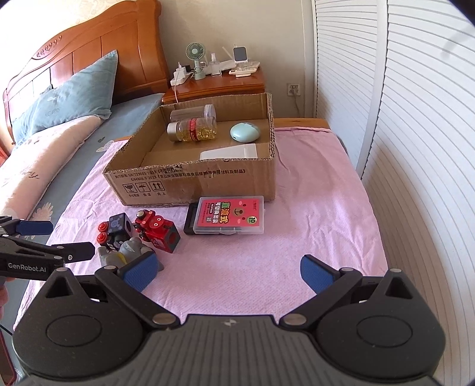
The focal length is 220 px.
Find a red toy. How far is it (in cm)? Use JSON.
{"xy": [154, 229], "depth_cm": 25.2}
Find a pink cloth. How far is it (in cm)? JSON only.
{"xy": [320, 213], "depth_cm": 28.2}
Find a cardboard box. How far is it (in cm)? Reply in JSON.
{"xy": [154, 170], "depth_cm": 28.4}
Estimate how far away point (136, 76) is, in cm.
100.2
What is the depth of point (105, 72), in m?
0.892
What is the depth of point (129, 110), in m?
0.945
